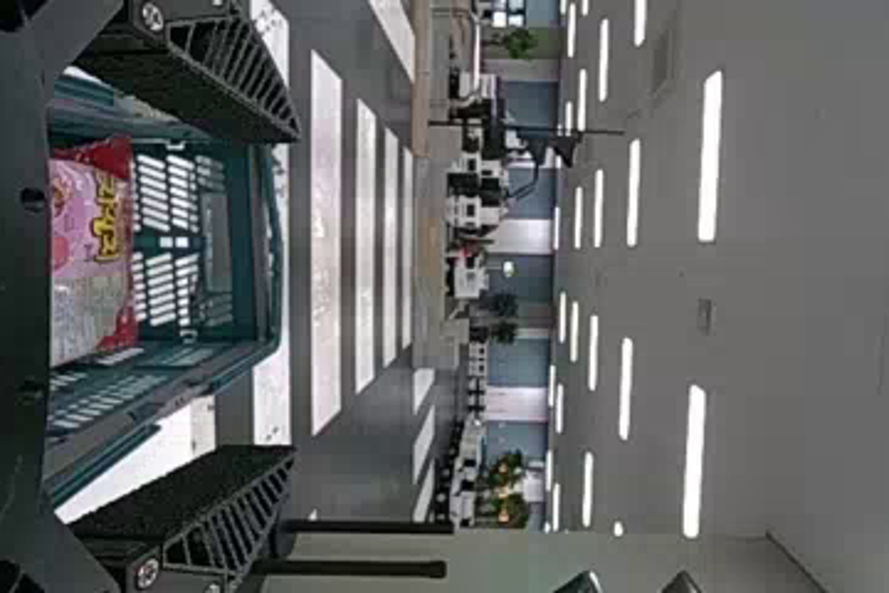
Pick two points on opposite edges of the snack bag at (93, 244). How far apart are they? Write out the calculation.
Physical size ≈ 16.3 cm
Endpoints: (92, 147), (95, 352)
Size in pixels = √((95 - 92)² + (352 - 147)²) = 205 px
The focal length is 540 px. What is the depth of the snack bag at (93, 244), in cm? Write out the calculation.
Distance = focal length · physical size / size in pixels = 540 · 16.3 / 205 = 42.9 cm
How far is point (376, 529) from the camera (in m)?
2.70
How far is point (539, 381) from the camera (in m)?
14.12
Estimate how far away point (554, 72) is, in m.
13.32
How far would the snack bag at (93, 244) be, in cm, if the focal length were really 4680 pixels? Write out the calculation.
Distance = focal length · physical size / size in pixels = 4680 · 16.3 / 205 = 372.1 cm
